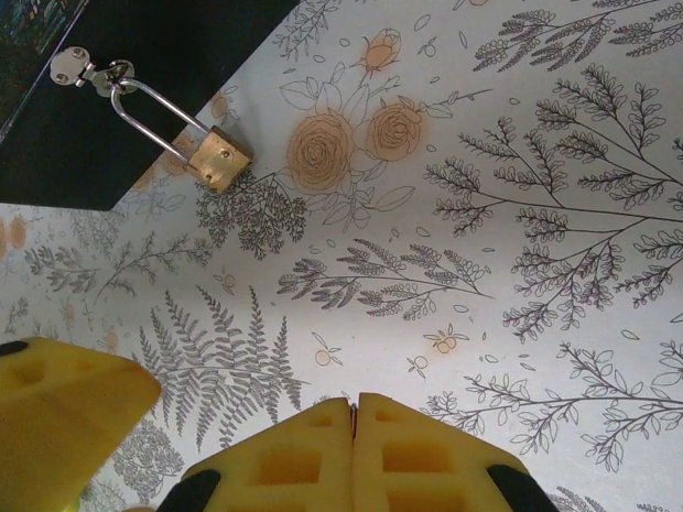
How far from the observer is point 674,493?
14.6 centimetres

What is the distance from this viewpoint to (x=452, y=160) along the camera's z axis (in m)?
0.184

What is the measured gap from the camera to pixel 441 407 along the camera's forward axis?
18.7cm

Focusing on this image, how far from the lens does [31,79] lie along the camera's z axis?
0.196 m

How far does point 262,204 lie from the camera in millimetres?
237

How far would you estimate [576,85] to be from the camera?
0.525ft

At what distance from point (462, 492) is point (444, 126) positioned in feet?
0.518

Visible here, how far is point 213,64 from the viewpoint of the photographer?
0.234 metres

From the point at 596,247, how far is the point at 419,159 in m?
0.080

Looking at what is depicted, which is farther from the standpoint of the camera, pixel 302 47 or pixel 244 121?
pixel 244 121

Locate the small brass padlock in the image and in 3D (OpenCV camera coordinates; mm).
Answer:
(218,158), at (-65, -52, 230)

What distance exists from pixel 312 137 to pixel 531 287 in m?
0.127

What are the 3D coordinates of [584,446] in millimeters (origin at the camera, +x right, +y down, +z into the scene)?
(92, 72, 159)

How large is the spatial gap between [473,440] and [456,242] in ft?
0.399

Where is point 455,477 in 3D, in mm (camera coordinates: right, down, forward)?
(17, 32, 62)

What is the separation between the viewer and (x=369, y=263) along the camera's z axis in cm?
20.5

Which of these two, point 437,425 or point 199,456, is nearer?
point 437,425

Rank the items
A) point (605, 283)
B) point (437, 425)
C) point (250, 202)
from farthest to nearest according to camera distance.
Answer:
1. point (250, 202)
2. point (605, 283)
3. point (437, 425)
